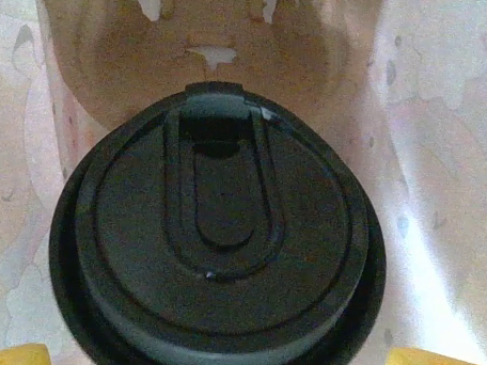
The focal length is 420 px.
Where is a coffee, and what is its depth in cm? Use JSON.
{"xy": [216, 267], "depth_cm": 9.2}
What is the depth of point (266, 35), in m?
0.179
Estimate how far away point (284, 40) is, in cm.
17.8
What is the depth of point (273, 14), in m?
0.175
